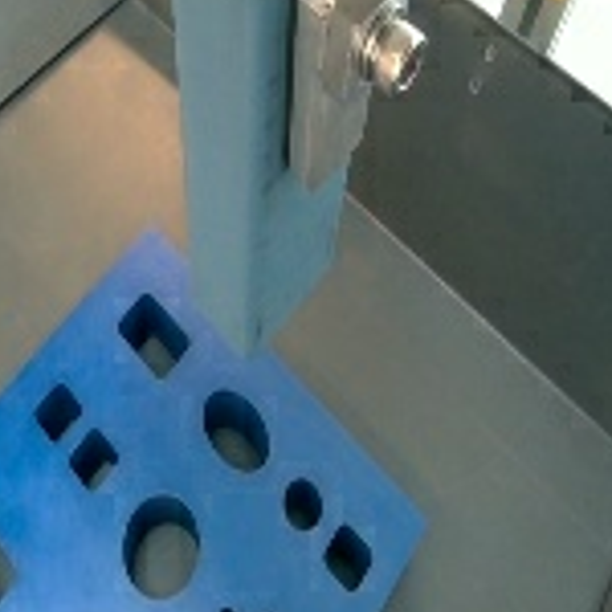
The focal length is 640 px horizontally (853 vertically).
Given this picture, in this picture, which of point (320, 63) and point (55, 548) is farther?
point (55, 548)

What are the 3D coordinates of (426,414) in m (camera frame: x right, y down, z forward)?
(0.082, 0.056, 0.463)

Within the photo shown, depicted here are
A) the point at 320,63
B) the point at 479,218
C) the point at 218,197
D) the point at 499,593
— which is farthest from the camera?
the point at 479,218

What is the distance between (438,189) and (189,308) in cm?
19.0

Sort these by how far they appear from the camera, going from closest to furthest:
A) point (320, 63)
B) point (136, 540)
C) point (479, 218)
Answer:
point (320, 63)
point (136, 540)
point (479, 218)

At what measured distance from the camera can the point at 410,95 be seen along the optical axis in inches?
17.54

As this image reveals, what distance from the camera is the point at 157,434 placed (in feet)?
1.25

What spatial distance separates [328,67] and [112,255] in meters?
0.39

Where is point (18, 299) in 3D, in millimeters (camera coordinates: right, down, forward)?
(-213, -3, 452)

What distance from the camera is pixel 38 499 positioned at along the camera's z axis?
0.36 m

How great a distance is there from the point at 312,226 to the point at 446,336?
33.2cm

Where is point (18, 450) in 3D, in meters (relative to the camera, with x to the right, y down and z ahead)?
(-0.171, 0.065, 0.367)

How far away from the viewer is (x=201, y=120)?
13.9 cm

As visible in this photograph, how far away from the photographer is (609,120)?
0.38 meters

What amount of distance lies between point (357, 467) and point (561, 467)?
0.526ft

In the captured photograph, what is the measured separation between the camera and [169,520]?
1.303 feet

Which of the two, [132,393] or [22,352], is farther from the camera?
[22,352]

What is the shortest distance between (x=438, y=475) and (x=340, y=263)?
135 mm

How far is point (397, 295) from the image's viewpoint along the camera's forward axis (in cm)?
49.6

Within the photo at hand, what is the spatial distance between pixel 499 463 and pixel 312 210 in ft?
1.09

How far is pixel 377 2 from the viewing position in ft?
0.35

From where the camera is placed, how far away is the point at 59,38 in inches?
21.15

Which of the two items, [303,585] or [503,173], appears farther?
[503,173]
